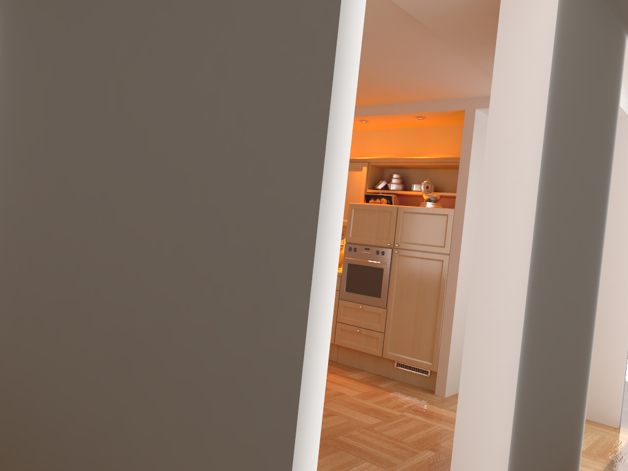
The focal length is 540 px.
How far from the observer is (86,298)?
2040 millimetres

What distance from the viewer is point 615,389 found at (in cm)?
455

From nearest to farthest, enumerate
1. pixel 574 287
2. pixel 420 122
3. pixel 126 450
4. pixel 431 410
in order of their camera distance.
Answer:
pixel 126 450 → pixel 574 287 → pixel 431 410 → pixel 420 122

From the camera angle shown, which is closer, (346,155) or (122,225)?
(346,155)

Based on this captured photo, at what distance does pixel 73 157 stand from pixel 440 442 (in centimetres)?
300

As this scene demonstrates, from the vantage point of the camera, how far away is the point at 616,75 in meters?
3.11

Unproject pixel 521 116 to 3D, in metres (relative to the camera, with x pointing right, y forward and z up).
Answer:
(0.89, 2.33, 0.51)

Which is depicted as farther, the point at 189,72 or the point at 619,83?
the point at 619,83

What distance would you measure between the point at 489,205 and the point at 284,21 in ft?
4.42

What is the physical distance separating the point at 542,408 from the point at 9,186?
8.95 ft

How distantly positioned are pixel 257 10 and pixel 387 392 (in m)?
4.00

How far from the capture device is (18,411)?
7.72ft

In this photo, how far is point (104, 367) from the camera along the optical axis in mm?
1927

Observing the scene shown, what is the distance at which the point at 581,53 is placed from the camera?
8.41 ft

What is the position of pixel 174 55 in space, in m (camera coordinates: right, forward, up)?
(-0.45, 1.77, 0.59)

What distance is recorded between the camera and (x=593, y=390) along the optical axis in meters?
4.65

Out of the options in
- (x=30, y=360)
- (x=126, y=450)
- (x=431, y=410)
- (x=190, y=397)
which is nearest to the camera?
(x=190, y=397)

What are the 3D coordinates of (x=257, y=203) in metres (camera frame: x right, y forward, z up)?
(-0.15, 1.48, 0.09)

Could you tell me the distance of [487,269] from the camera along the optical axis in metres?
2.39

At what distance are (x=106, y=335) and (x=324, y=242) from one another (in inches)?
39.9

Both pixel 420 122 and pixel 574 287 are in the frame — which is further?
pixel 420 122

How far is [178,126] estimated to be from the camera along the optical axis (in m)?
1.73

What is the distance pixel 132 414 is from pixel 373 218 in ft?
13.0
